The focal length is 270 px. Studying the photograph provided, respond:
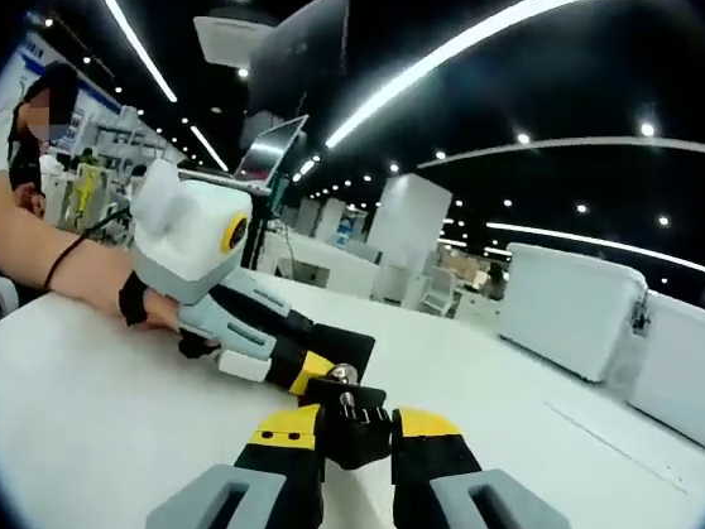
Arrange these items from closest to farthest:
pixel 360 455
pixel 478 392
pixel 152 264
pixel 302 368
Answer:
pixel 360 455, pixel 152 264, pixel 302 368, pixel 478 392

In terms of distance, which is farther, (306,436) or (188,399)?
(188,399)

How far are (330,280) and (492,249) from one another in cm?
397.3

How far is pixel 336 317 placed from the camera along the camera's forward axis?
1.370 feet

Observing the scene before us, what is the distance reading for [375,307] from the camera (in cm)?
58.3

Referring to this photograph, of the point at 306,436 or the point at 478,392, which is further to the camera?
the point at 478,392

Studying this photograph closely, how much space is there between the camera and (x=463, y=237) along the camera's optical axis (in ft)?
16.547

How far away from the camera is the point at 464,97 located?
2.489 metres

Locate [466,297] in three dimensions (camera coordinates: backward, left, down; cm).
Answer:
(-276.1, -126.8, 35.4)

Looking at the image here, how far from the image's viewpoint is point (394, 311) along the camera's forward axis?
0.601 meters

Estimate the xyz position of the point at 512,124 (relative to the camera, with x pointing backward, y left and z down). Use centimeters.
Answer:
(-247.6, -189.4, -173.3)

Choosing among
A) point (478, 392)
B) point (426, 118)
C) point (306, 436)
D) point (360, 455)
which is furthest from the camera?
point (426, 118)

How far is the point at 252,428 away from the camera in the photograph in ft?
0.418

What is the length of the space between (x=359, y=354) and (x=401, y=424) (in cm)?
11.6

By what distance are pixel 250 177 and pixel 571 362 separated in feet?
3.263

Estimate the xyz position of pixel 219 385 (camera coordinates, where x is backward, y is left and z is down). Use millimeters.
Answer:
(-155, 94, 82)

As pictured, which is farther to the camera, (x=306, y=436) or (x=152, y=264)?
(x=152, y=264)

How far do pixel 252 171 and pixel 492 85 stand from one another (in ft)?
9.027

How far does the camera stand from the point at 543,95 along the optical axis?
1768 mm

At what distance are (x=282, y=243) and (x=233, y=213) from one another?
178.9 centimetres

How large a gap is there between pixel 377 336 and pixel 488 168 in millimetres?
4324

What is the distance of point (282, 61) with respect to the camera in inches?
27.47

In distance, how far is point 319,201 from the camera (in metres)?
5.386
